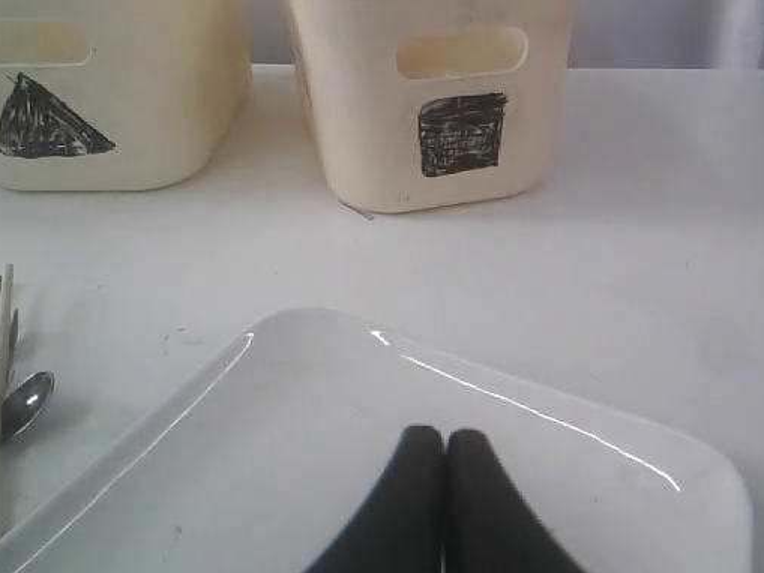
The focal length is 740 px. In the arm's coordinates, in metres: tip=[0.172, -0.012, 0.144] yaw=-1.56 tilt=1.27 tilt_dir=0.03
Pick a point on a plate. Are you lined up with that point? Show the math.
Plate: at (356, 461)
Going straight down, the gripper lands: below the picture
Offset right in the picture: about -0.048 m
Offset up in the picture: about 0.141 m
Picture right, in the arm's axes = (cos(yaw), sin(yaw)) = (cos(-1.56), sin(-1.56)) = (0.011, -1.000)
Picture up, in the arm's axes = (-sin(yaw), cos(yaw)) = (1.000, 0.011)
Move = offset right * picture right + offset up * picture up = -0.048 * (0.011, -1.000) + 0.141 * (1.000, 0.011) = (0.140, 0.050) m
Target = tip + move = (0.172, -0.012) + (0.140, 0.050) = (0.312, 0.038) m
Distance to move = sqrt(0.140^2 + 0.050^2) = 0.149 m
Lined up (within 0.02 m)? 0.149 >= 0.02, so no
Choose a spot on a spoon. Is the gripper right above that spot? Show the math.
Spoon: at (21, 402)
Going straight down, the gripper lands: below the picture
Offset right in the picture: about -0.213 m
Offset up in the picture: about 0.174 m
Picture right, in the arm's axes = (cos(yaw), sin(yaw)) = (cos(-1.56), sin(-1.56)) = (0.011, -1.000)
Picture up, in the arm's axes = (-sin(yaw), cos(yaw)) = (1.000, 0.011)
Move = offset right * picture right + offset up * picture up = -0.213 * (0.011, -1.000) + 0.174 * (1.000, 0.011) = (0.172, 0.215) m
Target = tip + move = (0.172, -0.012) + (0.172, 0.215) = (0.344, 0.203) m
Distance to move = sqrt(0.172^2 + 0.215^2) = 0.275 m
Lined up (within 0.02 m)? 0.275 >= 0.02, so no
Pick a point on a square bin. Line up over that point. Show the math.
Square bin: at (430, 77)
Going straight down, the gripper lands: below the picture
Offset right in the picture: about -0.014 m
Offset up in the picture: about 0.372 m
Picture right, in the arm's axes = (cos(yaw), sin(yaw)) = (cos(-1.56), sin(-1.56)) = (0.011, -1.000)
Picture up, in the arm's axes = (-sin(yaw), cos(yaw)) = (1.000, 0.011)
Move = offset right * picture right + offset up * picture up = -0.014 * (0.011, -1.000) + 0.372 * (1.000, 0.011) = (0.372, 0.018) m
Target = tip + move = (0.172, -0.012) + (0.372, 0.018) = (0.544, 0.006) m
Distance to move = sqrt(0.372^2 + 0.018^2) = 0.372 m
Lined up already (within 0.02 m)? 0.372 >= 0.02, so no
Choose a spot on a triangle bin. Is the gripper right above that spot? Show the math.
Triangle bin: at (108, 86)
Going straight down, the gripper lands: below the picture
Offset right in the picture: about -0.215 m
Offset up in the picture: about 0.368 m
Picture right, in the arm's axes = (cos(yaw), sin(yaw)) = (cos(-1.56), sin(-1.56)) = (0.011, -1.000)
Picture up, in the arm's axes = (-sin(yaw), cos(yaw)) = (1.000, 0.011)
Move = offset right * picture right + offset up * picture up = -0.215 * (0.011, -1.000) + 0.368 * (1.000, 0.011) = (0.366, 0.219) m
Target = tip + move = (0.172, -0.012) + (0.366, 0.219) = (0.538, 0.207) m
Distance to move = sqrt(0.366^2 + 0.219^2) = 0.427 m
Lined up (within 0.02 m)? 0.427 >= 0.02, so no
